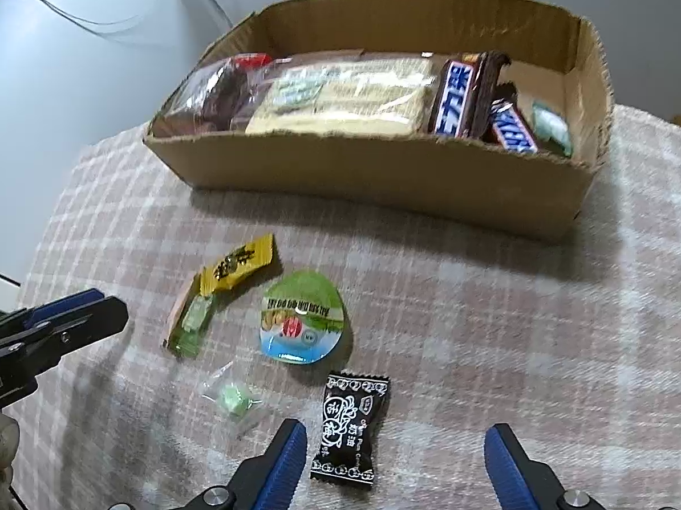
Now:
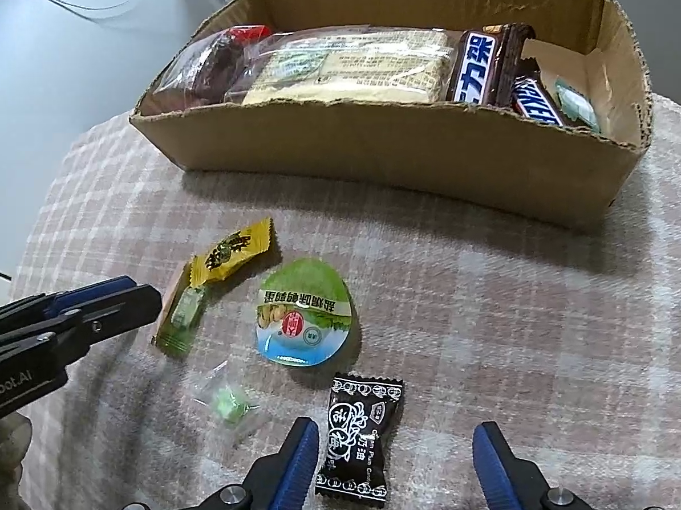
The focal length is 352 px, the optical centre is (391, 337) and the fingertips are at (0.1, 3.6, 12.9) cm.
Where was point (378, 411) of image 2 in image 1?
[366, 403]
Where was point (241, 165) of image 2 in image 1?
[245, 185]
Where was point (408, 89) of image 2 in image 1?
[393, 118]
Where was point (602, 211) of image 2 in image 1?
[569, 224]
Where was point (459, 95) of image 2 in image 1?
[440, 122]
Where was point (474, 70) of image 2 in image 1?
[453, 98]
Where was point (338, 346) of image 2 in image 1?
[332, 347]
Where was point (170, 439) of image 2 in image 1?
[179, 433]
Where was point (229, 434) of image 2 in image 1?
[234, 427]
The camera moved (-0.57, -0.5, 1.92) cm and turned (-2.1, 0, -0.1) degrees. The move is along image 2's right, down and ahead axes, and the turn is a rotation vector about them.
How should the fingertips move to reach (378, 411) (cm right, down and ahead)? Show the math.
Match in image 1: (366, 403)
Lens distortion: small
With the camera's turn undone = (366, 403) rotated by (2.1, 0, 0.1) degrees = (366, 390)
Shift in y = 390 − 411 = -21 px
Pixels from centre = 390 − 337 = 53 px
Depth = (focal length × move down − pixels from centre × move ahead) ÷ shift = (352 × (-0.5) − 53 × 1.92) ÷ (-21) = (-176 − 101.76) ÷ (-21) = -277.76 ÷ (-21) = 13.2 cm
Right of the camera = (x − centre x) × depth ÷ focal length = (378 − 391) × 13.2 ÷ 352 = -0.5 cm
Down from the camera = (y − centre y) × depth ÷ focal length = (411 − 337) × 13.2 ÷ 352 = 2.8 cm
Offset = (right, down, depth) − fingertips = (-0.5, 2.8, 13.2) − (0.1, 3.6, 12.9) = (-0.6, -0.8, 0.3) cm
Between the fingers? yes
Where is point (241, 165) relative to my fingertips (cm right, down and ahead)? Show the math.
Match in image 1: (245, 185)
Lens distortion: too large to triangulate
Estimated depth ≈ 16.8 cm
Right of the camera ≈ -8.5 cm
Down from the camera ≈ -9.7 cm
Offset = (right, down, depth) − fingertips = (-8.5, -9.7, 16.8) − (0.1, 3.6, 12.9) = (-8.6, -13.3, 3.9) cm
Between the fingers? no
